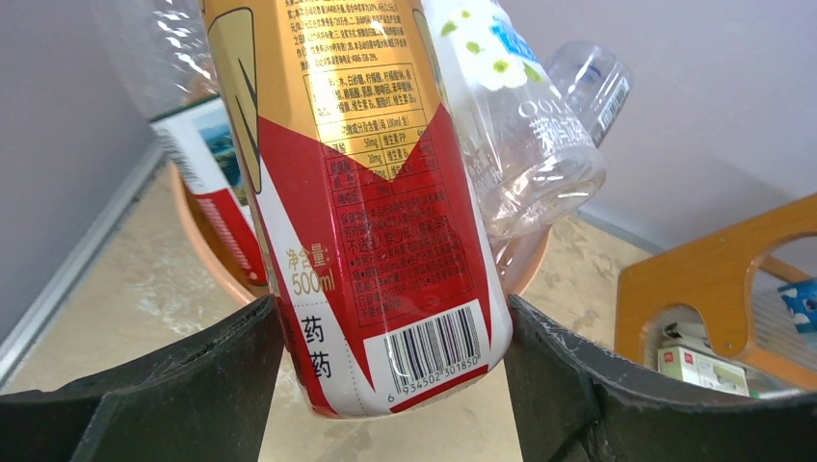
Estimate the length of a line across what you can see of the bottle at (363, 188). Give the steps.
True span ≈ 5.8 cm
Endpoints: (254, 219), (461, 161)
Span in the image = √((461 - 254)² + (219 - 161)²) = 215 px
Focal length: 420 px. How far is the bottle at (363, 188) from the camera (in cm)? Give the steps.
Depth = focal length · true span / span in the image = 420 · 5.8 / 215 = 11.3 cm
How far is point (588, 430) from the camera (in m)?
0.075
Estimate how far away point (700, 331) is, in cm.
55.5
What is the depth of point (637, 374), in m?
0.079
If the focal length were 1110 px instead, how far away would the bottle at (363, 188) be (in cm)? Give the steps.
Depth = focal length · true span / span in the image = 1110 · 5.8 / 215 = 29.9 cm
